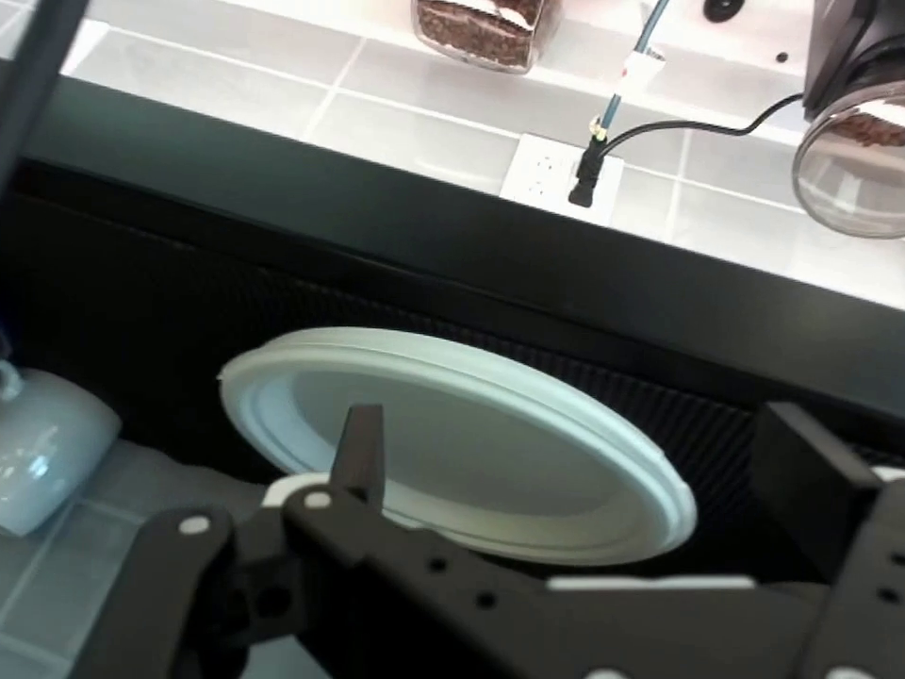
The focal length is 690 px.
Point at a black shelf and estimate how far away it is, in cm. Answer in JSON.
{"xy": [307, 189], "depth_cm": 27.2}
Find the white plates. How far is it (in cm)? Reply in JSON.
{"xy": [457, 448], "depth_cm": 32.4}
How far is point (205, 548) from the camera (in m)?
0.101
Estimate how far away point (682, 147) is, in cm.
77.7
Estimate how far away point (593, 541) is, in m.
0.346
